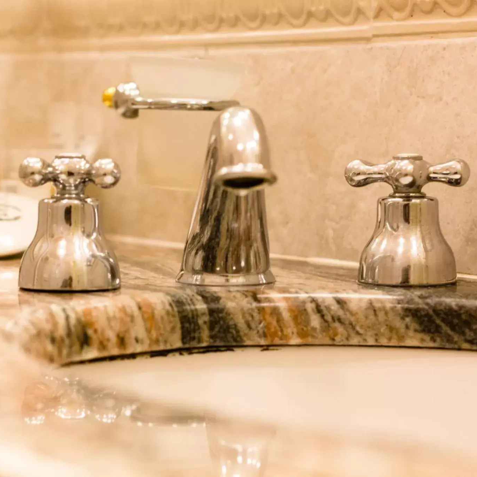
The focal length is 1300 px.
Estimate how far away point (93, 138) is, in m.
1.072
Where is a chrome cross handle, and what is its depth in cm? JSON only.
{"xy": [69, 228], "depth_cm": 79.2}
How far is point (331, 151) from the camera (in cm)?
91.1
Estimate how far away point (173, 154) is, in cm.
94.2
